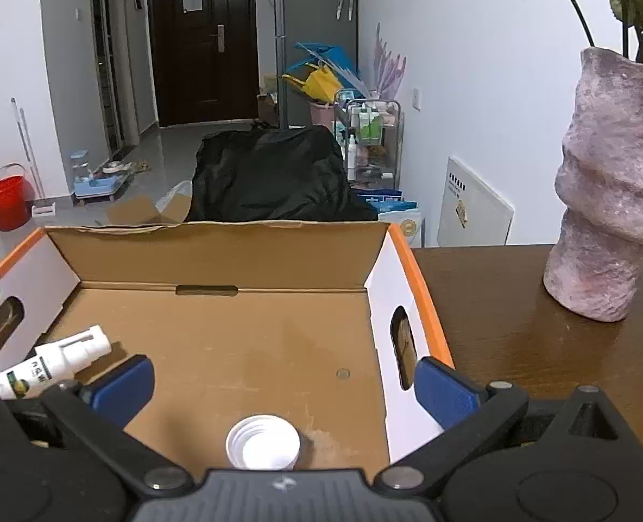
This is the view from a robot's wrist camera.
Operator: Next, the distance between the point at (228, 36) and the point at (351, 440). I need it in cm. Digits only.
Robot: 445.0
Operator: Can you tell how far the point at (153, 25) is from the camera? I need it in cm. Digits only.
Robot: 355.0
Operator: Which of the two, the point at (431, 18) or the point at (585, 259), is further from the camera?
Robot: point at (431, 18)
Operator: In this photo, does the point at (351, 440) lie less than 30 centimetres from the point the shot was taken from?
Robot: yes
Operator: What's the distance between the point at (267, 306) and the point at (431, 18)? I need it in cm. Digits only.
Robot: 139.6
Operator: Determine whether the point at (488, 139) is positioned farther from the camera than the point at (228, 36).
Robot: no
Operator: Given 56 centimetres, is the point at (267, 306) nearer the camera than that?
Robot: yes
